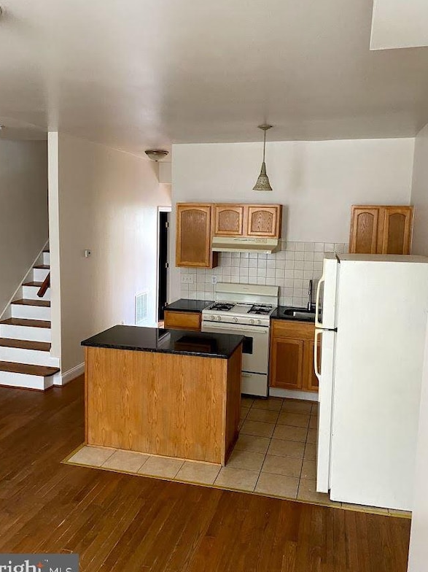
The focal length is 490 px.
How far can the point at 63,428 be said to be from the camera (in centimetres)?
431

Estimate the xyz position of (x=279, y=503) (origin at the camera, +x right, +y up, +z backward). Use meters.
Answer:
(0.43, -1.44, -3.25)

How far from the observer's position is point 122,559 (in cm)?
266

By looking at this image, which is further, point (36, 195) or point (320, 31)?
point (36, 195)

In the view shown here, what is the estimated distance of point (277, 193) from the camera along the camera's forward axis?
5.40m

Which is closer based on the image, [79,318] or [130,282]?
[79,318]

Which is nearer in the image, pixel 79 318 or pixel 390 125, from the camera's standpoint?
pixel 390 125

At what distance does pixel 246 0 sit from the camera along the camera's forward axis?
1.93 metres

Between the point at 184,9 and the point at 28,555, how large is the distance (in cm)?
285

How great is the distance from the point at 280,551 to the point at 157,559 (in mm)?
690

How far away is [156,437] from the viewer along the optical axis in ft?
12.5

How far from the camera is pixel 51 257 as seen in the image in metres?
5.24

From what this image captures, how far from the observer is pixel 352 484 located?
10.7 feet

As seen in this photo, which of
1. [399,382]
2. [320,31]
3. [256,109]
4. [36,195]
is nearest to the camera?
[320,31]

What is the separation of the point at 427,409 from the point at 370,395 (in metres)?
1.53

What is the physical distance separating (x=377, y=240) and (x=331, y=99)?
5.90 ft

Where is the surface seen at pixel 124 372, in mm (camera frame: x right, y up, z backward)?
(-700, -673, -3798)

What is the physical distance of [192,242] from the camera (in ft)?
17.8

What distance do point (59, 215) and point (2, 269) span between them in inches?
50.3

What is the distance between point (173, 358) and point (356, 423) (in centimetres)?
137

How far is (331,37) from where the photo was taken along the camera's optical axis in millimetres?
2301

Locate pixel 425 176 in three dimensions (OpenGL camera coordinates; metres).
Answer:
(1.84, 0.95, -4.21)

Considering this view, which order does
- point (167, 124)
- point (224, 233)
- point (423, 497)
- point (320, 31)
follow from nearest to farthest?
1. point (423, 497)
2. point (320, 31)
3. point (167, 124)
4. point (224, 233)
